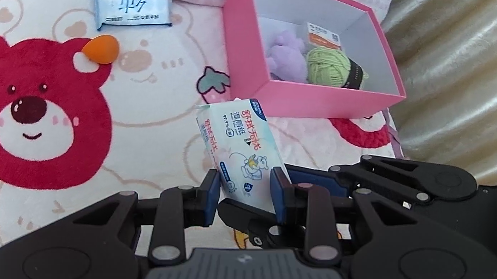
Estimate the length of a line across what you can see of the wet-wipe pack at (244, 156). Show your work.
Real size ≈ 4.1 cm
Endpoints: (215, 168), (276, 144)
Size in the image = √((276 − 215)² + (168 − 144)²) = 66 px
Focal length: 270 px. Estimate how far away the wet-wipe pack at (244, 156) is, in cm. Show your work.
Distance from the camera = focal length × real size ÷ size in the image = 270 × 4.1 ÷ 66 = 16.8 cm
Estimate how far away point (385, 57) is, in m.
0.443
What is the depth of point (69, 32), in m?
0.316
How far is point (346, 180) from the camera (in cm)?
15.4
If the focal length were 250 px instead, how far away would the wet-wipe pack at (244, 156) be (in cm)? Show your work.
Distance from the camera = focal length × real size ÷ size in the image = 250 × 4.1 ÷ 66 = 15.5 cm
